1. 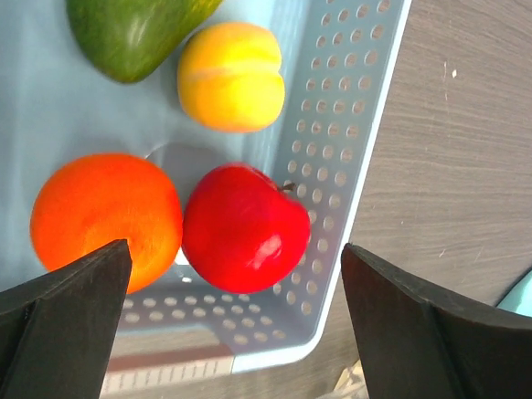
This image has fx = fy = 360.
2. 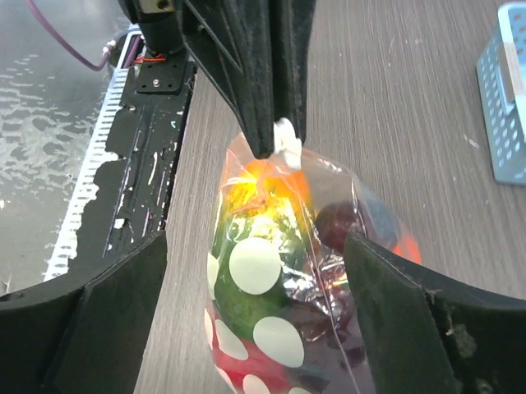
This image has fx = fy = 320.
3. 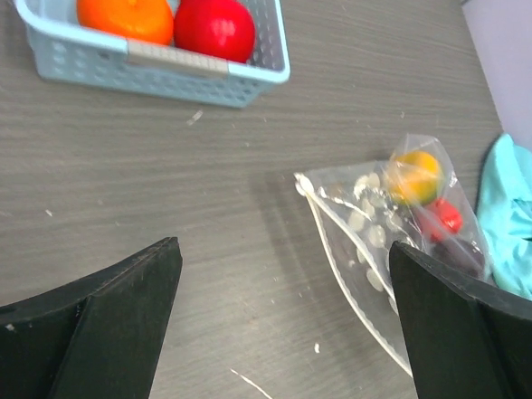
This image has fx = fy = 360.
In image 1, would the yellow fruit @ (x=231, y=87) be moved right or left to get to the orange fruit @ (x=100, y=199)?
Left.
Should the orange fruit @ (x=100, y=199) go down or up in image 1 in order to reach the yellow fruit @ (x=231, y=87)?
Up.
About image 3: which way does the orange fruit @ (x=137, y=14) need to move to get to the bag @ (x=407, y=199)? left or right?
Right.
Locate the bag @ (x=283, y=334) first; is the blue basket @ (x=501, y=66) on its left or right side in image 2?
Right.
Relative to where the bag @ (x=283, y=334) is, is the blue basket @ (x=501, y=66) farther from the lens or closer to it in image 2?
Farther.
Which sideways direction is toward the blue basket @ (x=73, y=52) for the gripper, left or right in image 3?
Left.
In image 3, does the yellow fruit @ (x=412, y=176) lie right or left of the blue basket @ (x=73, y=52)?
Right.
